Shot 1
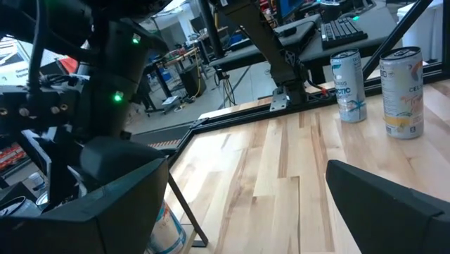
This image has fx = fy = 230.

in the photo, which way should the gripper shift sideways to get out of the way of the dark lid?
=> left
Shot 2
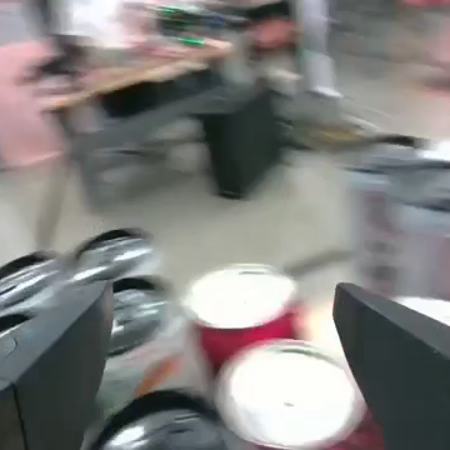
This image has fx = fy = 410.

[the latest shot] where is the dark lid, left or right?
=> left
